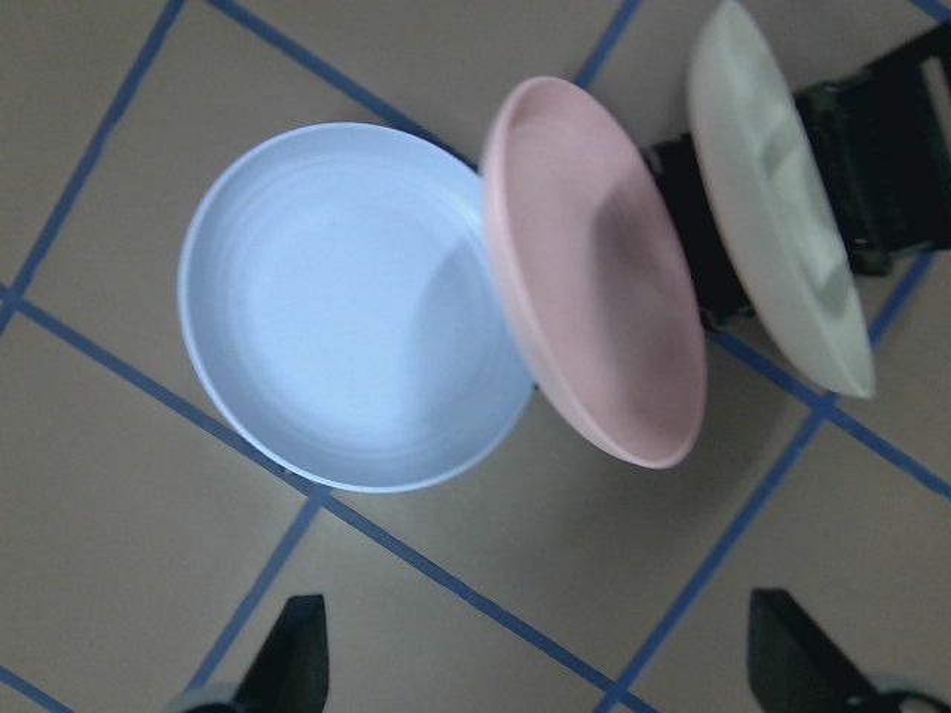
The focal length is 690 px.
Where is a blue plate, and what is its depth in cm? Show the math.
Pixel: (351, 303)
Edge pixels: (298, 130), (392, 492)
Span in the image = √((392 - 298)² + (492 - 130)²) = 374 px
Real span ≈ 21.3 cm
Distance = focal length × real span / span in the image = 690 × 21.3 / 374 = 39.3 cm
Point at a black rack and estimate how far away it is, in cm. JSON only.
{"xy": [892, 164], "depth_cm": 41.3}
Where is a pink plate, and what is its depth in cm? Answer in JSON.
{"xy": [596, 275], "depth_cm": 38.0}
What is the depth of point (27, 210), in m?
0.433
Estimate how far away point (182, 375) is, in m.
0.445
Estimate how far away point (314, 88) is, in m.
0.424
